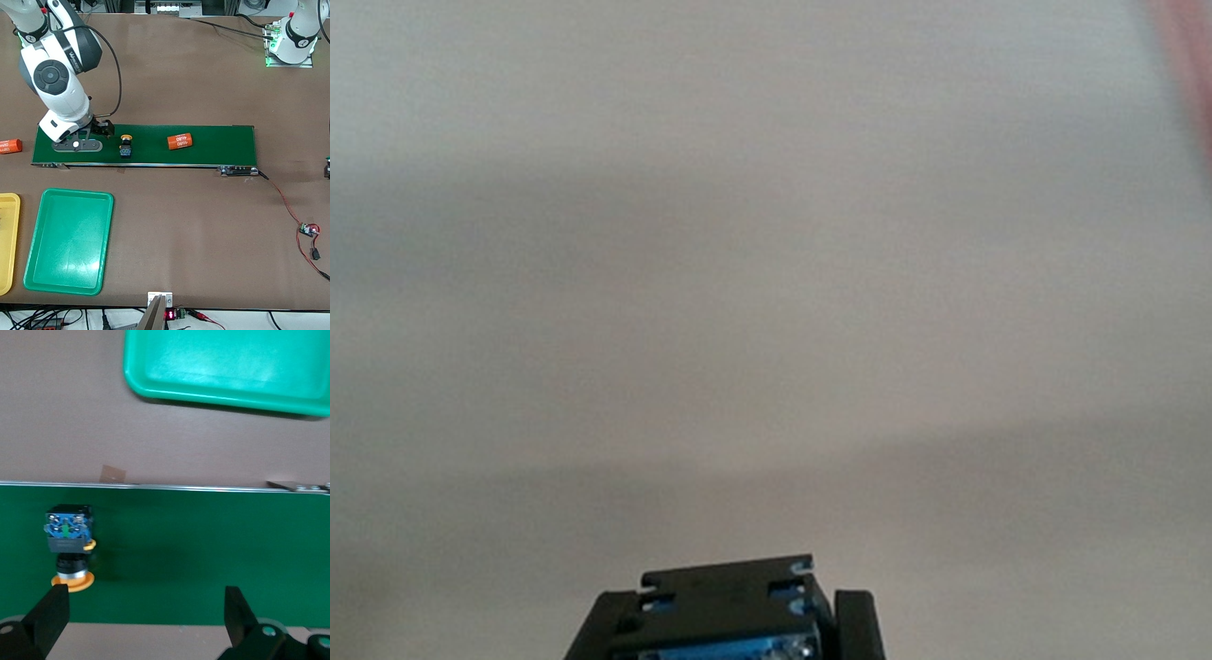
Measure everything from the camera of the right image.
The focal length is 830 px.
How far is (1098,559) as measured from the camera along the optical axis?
24.3cm

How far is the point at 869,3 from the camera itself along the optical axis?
0.20m

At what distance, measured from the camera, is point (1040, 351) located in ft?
0.74

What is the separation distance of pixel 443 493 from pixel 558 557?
0.121ft

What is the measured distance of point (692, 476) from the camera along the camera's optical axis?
23.2 centimetres

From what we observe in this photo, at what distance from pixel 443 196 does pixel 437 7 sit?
1.78 inches

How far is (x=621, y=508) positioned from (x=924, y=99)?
13.8cm

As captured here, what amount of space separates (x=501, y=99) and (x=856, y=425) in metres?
0.13

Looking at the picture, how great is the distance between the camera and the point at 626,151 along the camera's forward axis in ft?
0.68

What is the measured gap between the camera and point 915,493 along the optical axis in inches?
9.27

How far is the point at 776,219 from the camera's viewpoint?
0.699 ft

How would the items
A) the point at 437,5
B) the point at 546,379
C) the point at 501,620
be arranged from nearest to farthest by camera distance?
1. the point at 437,5
2. the point at 546,379
3. the point at 501,620

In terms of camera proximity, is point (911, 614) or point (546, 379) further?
point (911, 614)

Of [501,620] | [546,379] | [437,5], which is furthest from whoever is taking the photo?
[501,620]

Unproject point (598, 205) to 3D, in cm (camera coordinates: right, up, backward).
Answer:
(-4.4, 3.2, -21.1)

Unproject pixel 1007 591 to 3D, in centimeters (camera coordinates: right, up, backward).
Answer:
(7.1, -7.8, -24.5)

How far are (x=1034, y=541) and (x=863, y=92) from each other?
138mm

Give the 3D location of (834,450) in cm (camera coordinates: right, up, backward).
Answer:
(1.8, -3.4, -23.1)

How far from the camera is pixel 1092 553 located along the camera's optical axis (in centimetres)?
24.2

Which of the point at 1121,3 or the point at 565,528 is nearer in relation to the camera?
the point at 1121,3

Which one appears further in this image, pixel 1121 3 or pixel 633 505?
pixel 633 505

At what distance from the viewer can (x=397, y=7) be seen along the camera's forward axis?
7.77 inches

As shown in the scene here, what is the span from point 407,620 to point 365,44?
16.1cm
